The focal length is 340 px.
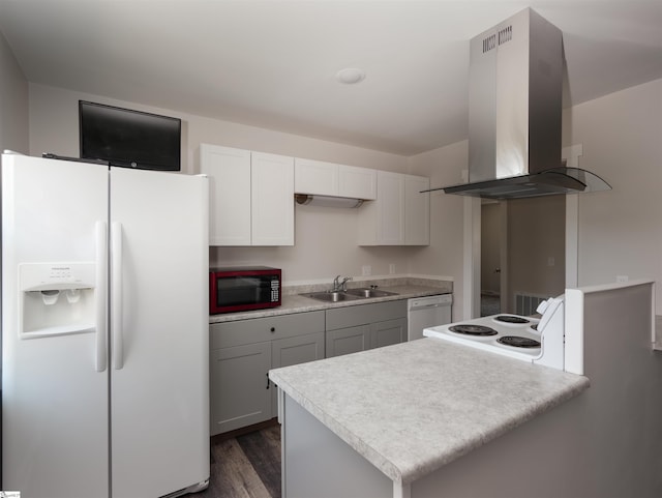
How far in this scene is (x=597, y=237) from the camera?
100 inches

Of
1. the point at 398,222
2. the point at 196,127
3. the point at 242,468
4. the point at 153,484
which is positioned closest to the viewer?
the point at 153,484

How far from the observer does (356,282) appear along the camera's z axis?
3.73 metres

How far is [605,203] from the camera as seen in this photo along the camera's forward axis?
8.22 feet

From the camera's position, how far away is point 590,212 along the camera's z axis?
2584 millimetres

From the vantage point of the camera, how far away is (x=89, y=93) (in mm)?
2381

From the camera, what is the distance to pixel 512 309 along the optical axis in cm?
534

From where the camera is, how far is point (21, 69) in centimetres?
204

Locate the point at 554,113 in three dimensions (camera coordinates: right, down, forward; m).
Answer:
(1.11, -0.67, 1.67)

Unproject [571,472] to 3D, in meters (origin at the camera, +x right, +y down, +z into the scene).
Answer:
(0.90, 0.83, 1.26)

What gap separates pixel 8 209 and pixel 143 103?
1.44 metres

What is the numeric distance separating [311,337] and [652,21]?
2729 mm

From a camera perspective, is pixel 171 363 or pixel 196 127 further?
pixel 196 127

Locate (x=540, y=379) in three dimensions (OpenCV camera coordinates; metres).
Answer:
(0.76, 0.47, 1.22)

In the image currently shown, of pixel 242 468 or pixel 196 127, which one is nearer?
pixel 242 468

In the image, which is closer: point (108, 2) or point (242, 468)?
point (108, 2)

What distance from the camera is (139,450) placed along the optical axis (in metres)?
1.75

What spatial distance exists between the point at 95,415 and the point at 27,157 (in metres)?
1.24

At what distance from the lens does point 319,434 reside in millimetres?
1135

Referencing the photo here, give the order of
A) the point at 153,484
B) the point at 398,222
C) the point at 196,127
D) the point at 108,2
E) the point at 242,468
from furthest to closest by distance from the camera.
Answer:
the point at 398,222, the point at 196,127, the point at 242,468, the point at 153,484, the point at 108,2

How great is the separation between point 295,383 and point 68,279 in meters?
1.19

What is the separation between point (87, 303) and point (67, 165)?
0.67 metres

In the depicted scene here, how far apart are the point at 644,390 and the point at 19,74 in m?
3.85
